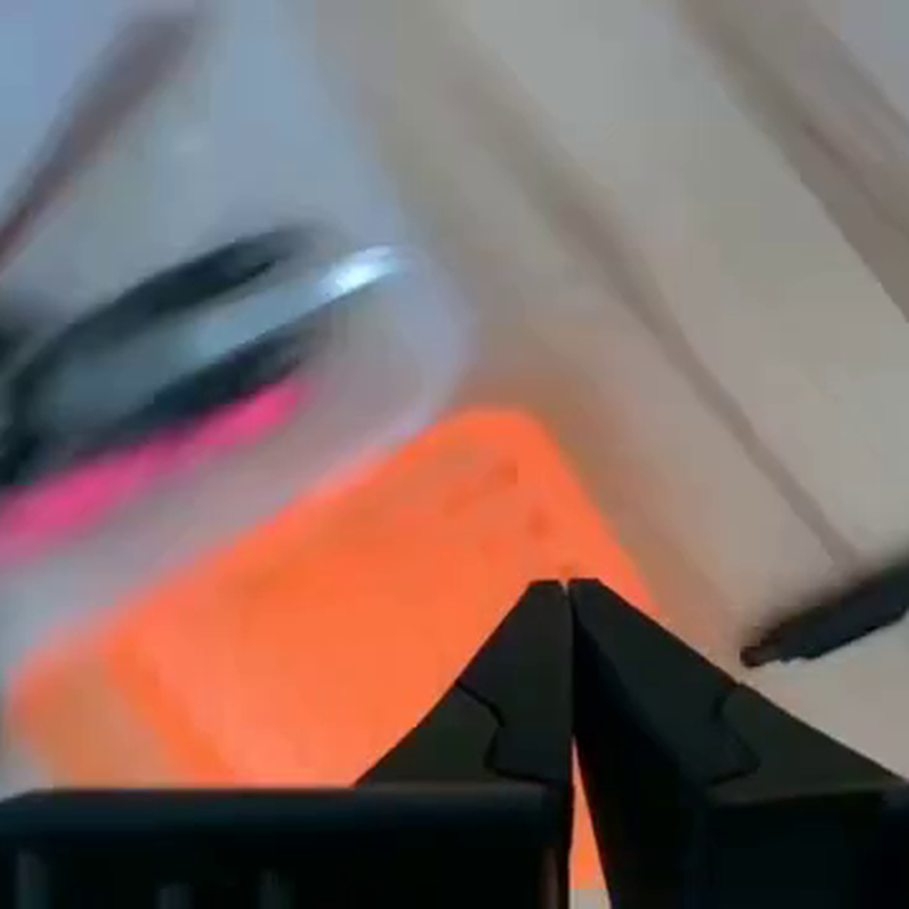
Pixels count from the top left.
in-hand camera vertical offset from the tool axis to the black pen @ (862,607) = down: 52 millimeters
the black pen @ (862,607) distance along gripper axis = 90 millimeters
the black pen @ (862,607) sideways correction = right: 88 millimeters
